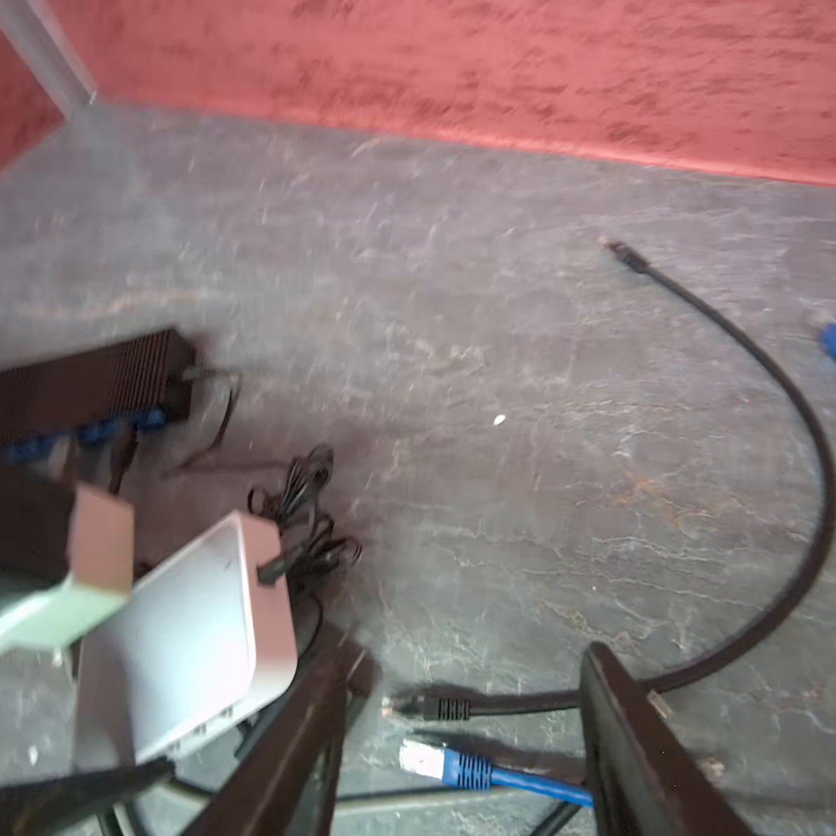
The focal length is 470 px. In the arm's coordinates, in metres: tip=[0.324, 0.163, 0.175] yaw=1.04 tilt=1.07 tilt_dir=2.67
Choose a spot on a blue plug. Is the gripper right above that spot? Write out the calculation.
Blue plug: at (444, 765)
Spot straight below the gripper: (491, 718)
Gap right in the picture ≈ -0.023 m
Gap up in the picture ≈ -0.017 m
Picture right, in the arm's axes = (cos(yaw), sin(yaw)) = (cos(1.04), sin(1.04)) = (0.506, 0.862)
Picture up, in the arm's axes = (-sin(yaw), cos(yaw)) = (-0.862, 0.506)
Move = gap right * picture right + gap up * picture up = -0.023 * (0.506, 0.862) + (-0.017) * (-0.862, 0.506) = (0.003, -0.028) m
Target = tip + move = (0.324, 0.163) + (0.003, -0.028) = (0.327, 0.135) m
Length of the move = sqrt(0.003^2 + (-0.028)^2) = 0.028 m
Lined up (within 0.02 m)? 0.028 >= 0.02, so no
